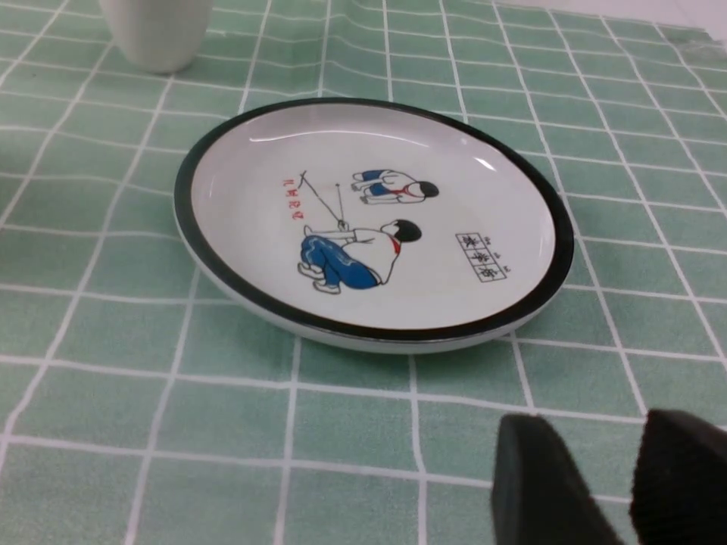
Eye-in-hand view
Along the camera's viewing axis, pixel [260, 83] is 457 millimetres out.
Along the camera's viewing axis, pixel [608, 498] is 259 millimetres out.
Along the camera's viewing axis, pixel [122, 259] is 317 millimetres out.
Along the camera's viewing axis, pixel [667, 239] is 389 millimetres out.
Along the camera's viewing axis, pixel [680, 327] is 337 millimetres out.
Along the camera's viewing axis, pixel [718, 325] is 342 millimetres out.
